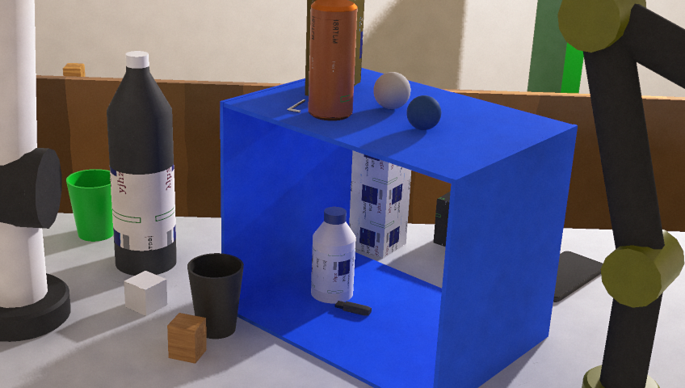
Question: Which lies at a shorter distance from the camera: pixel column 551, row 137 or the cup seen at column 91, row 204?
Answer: Pixel column 551, row 137

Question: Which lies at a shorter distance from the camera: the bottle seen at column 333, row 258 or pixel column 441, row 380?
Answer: Pixel column 441, row 380

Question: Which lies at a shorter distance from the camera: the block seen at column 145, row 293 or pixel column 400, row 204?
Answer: The block seen at column 145, row 293

